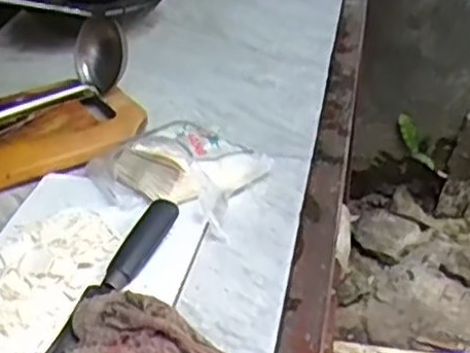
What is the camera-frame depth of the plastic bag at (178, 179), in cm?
72.1
